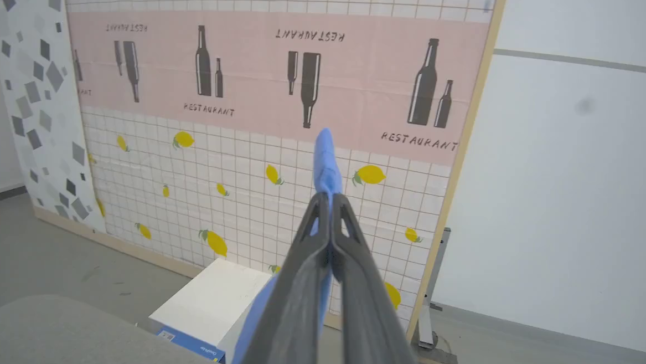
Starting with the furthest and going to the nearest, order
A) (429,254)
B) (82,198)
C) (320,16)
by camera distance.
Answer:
(82,198), (429,254), (320,16)

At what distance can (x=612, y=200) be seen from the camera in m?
0.729

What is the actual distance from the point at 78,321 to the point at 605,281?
131.7 cm

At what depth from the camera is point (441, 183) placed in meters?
0.670

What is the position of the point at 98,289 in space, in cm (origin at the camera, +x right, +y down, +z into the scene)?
(-80.9, 38.9, 96.6)

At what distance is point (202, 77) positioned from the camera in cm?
77.5

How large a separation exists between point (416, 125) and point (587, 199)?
1.811 feet

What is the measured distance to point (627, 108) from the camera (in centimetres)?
65.1

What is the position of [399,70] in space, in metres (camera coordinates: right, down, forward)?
(0.179, -0.259, 0.626)

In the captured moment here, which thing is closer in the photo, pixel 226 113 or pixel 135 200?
pixel 226 113

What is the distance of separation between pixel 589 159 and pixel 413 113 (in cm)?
51.7

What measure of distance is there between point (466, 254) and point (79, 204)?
1535 millimetres

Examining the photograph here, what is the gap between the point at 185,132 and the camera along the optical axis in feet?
2.792

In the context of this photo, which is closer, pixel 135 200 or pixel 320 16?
pixel 320 16

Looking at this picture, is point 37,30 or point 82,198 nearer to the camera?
point 37,30

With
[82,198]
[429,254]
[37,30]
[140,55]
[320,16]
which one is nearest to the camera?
[320,16]

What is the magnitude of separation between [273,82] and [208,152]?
0.311 meters

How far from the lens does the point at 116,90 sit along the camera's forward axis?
2.891 feet

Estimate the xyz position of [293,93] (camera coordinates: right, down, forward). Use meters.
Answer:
(-0.077, -0.233, 0.714)

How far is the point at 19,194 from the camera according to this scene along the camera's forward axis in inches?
60.54

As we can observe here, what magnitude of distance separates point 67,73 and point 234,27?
0.708 meters

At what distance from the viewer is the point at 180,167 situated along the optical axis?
903 millimetres

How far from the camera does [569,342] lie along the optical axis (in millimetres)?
884
